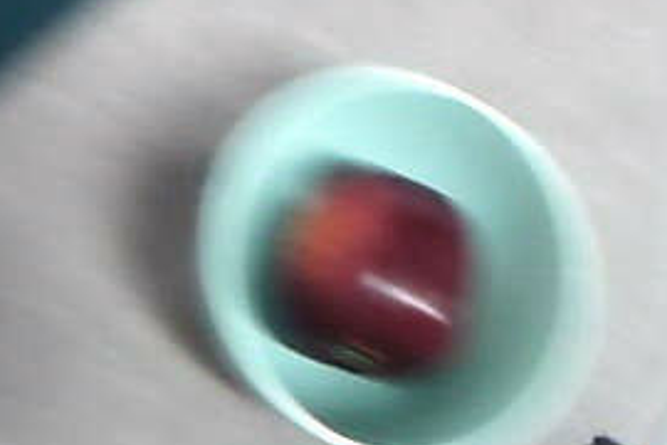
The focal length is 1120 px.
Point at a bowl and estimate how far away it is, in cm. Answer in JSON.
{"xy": [460, 416], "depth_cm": 34.9}
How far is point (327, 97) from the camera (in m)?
0.385
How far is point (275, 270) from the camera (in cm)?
37.1
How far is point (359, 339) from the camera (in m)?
0.343
